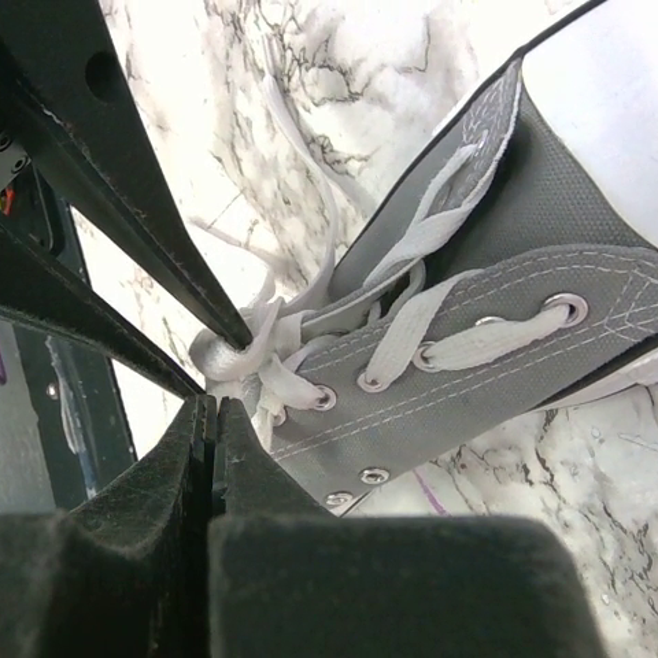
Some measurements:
How far in front of the tool tip does the top metal eyelet at (569, 300) sit along the tool axis, ignoring sideways offset, in cm?
0.9 centimetres
What distance lies between the shoe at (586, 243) and the tips of the gripper, in cm?
9.2 centimetres
Does the top metal eyelet at (569, 300) lie left or right of the jaws?
Right
